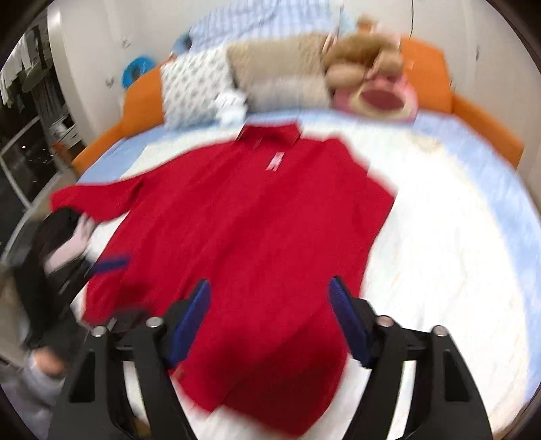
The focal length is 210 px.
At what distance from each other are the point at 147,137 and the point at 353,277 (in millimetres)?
1206

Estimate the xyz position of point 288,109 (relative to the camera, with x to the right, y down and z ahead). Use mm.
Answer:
(66, -446, 714)

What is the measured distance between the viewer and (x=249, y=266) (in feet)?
0.88

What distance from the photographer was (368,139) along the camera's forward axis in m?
0.50

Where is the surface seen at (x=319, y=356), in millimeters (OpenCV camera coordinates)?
(48, 131, 174)

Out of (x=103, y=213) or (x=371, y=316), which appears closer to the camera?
(x=371, y=316)

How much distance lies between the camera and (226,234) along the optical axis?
0.31m

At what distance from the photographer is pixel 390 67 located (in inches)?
18.43

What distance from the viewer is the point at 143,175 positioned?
50.8 centimetres

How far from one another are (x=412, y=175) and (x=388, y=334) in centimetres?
41.6

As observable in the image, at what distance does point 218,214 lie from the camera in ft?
1.14

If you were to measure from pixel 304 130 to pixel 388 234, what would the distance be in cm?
44.2

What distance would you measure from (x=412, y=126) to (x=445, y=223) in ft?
1.67

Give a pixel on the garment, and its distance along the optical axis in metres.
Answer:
(254, 220), 0.331 metres

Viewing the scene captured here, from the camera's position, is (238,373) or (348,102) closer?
(238,373)

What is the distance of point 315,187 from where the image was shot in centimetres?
36.3

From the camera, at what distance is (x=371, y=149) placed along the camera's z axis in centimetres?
45.4
